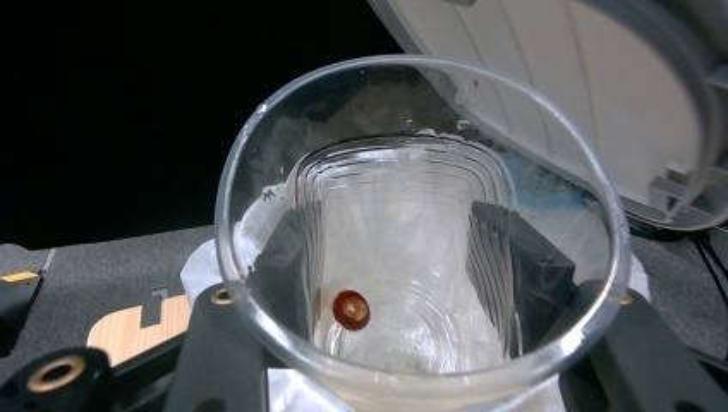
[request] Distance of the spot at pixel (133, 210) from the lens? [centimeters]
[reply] That's 113.5 centimeters.
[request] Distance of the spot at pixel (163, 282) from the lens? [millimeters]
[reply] 1262 millimeters from the camera.
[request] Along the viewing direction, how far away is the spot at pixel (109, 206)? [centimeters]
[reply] Estimated at 109.6 centimeters.
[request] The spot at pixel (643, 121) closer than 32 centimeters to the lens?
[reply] yep
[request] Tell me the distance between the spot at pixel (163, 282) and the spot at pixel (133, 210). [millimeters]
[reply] I'd say 279 millimeters.
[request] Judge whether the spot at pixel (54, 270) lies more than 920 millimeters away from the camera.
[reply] yep
